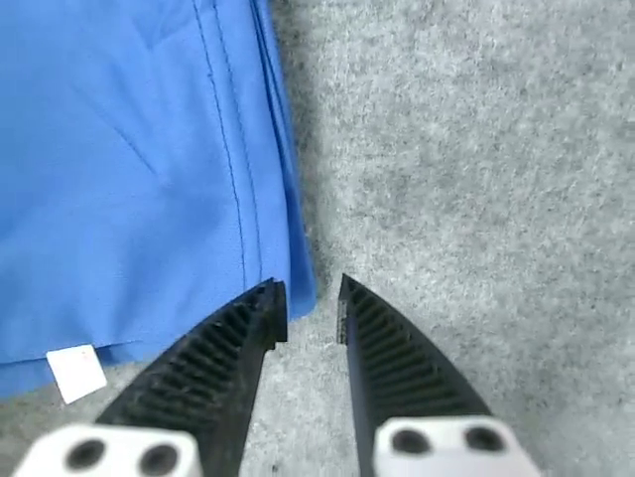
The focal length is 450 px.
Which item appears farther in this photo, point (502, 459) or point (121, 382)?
point (121, 382)

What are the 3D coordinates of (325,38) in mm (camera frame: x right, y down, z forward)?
(5, -69, 161)

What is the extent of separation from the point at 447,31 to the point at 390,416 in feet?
0.436

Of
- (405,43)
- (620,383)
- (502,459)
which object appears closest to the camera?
(502,459)

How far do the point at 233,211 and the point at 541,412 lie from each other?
0.497 ft

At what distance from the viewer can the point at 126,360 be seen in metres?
0.187

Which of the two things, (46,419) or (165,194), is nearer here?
(165,194)

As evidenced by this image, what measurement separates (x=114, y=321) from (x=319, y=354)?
0.084m

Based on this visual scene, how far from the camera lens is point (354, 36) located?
16.0 cm

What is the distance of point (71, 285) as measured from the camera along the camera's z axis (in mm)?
180

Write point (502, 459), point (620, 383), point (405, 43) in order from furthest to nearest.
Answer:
point (620, 383)
point (405, 43)
point (502, 459)

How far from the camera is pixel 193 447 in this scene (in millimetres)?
74

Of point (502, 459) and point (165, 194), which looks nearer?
point (502, 459)

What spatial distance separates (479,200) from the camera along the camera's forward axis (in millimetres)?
170

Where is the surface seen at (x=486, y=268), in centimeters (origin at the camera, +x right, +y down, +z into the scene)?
(6.8, 1.4, 17.6)

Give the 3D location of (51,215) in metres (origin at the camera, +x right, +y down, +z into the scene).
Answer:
(-0.099, -0.007, 0.172)

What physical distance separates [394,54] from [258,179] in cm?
6.6

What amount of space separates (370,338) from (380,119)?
0.089 m

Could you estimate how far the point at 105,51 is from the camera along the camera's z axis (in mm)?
158

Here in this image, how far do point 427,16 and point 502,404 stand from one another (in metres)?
0.155

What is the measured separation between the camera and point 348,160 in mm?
169

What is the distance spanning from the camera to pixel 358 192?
17.2 cm

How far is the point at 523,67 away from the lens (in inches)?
6.31
